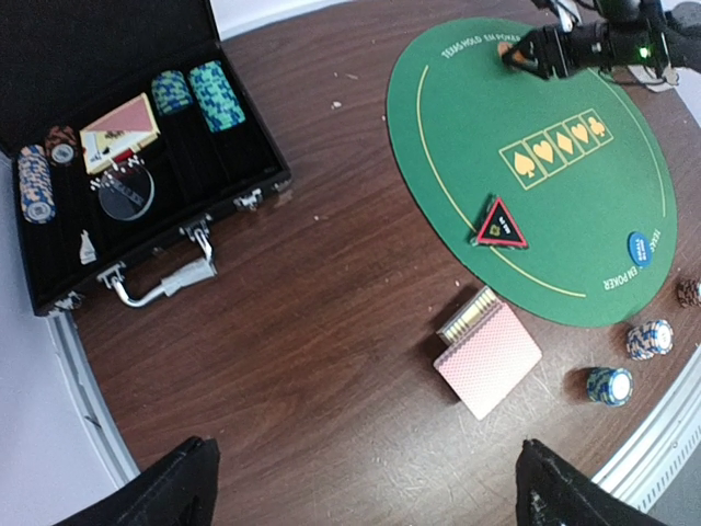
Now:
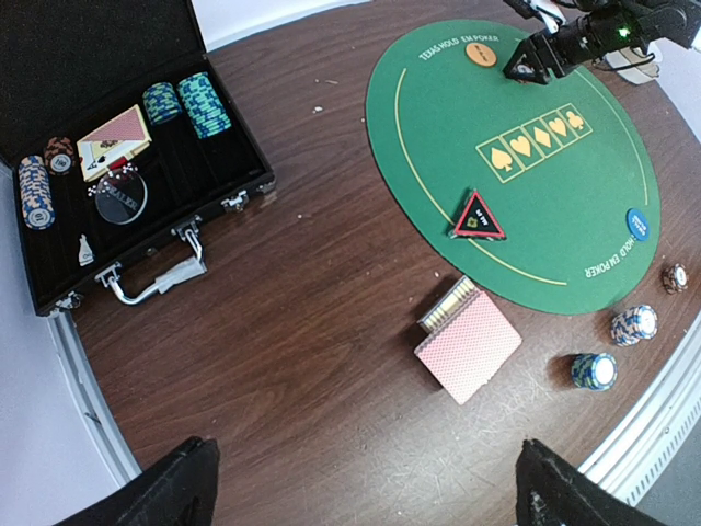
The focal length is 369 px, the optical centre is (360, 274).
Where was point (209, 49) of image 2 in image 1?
[223, 37]
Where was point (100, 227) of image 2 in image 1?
[103, 223]
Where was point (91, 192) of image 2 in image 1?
[94, 185]
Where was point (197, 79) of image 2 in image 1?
[210, 68]
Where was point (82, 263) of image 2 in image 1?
[84, 261]
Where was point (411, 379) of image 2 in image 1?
[428, 392]
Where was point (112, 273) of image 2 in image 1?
[115, 273]
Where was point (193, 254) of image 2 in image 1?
[202, 255]
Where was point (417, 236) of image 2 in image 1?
[439, 242]
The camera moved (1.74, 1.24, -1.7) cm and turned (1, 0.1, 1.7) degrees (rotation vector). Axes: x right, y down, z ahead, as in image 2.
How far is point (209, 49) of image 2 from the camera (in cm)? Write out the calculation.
Same point in image 1: (223, 37)
Lens distortion: too large to triangulate
Estimated depth ≈ 41.7 cm
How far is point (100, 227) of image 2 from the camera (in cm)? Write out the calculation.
Same point in image 1: (103, 223)
Lens distortion: too large to triangulate
Estimated depth ≈ 32.5 cm
